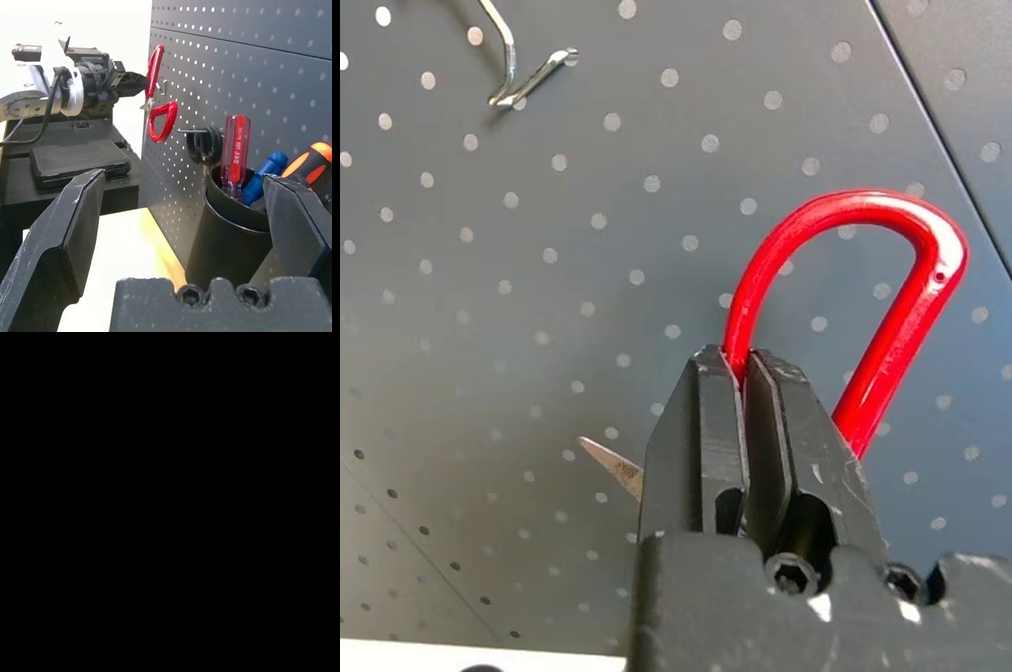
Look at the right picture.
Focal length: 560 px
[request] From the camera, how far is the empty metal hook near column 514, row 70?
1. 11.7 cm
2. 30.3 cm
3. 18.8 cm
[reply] 3. 18.8 cm
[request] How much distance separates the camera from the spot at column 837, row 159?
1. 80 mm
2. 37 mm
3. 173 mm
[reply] 3. 173 mm
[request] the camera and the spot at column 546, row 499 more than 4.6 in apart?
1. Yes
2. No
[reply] 1. Yes
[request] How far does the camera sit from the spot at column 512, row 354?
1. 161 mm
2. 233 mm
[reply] 2. 233 mm
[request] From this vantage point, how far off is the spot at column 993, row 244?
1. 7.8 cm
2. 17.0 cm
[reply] 2. 17.0 cm
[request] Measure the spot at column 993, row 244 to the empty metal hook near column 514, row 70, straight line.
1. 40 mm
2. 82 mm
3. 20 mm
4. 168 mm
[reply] 4. 168 mm
